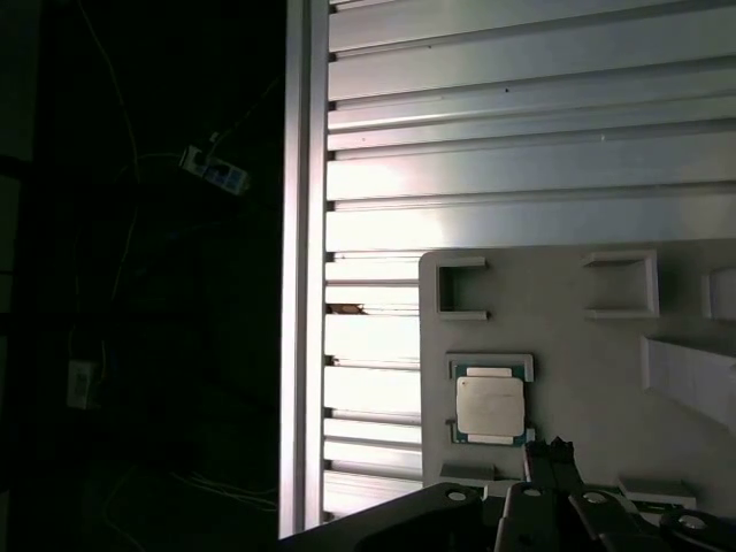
Which one is less deep in the scene, the surface at 396,235 or the surface at 235,35? -> surface at 396,235
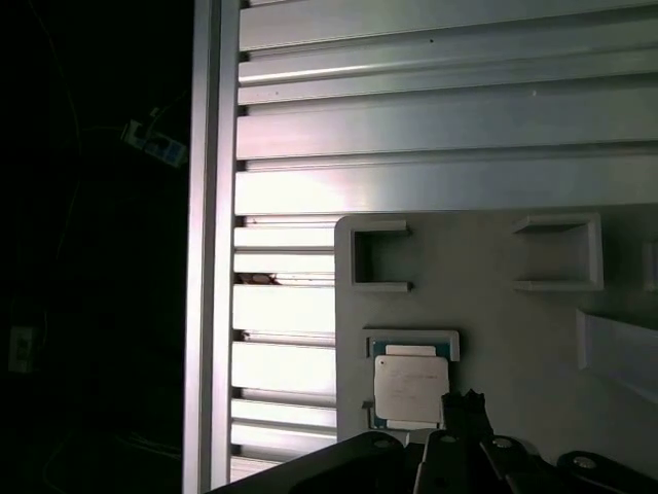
Which one is less deep in the scene, the surface at 524,315 or the surface at 223,132? -> surface at 524,315
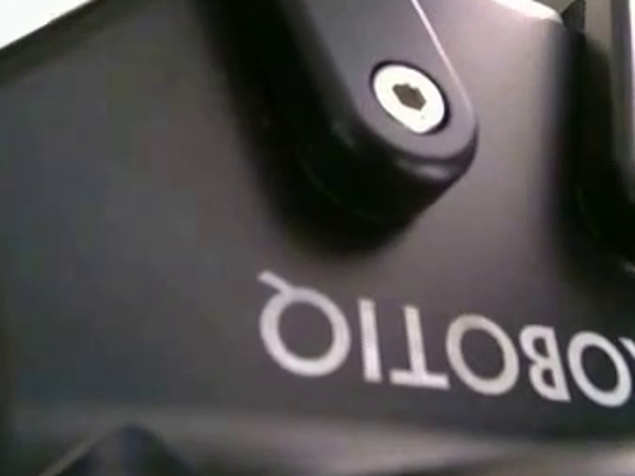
Which one is less deep in the scene, the surface at 596,59 or the surface at 244,77? -> surface at 244,77
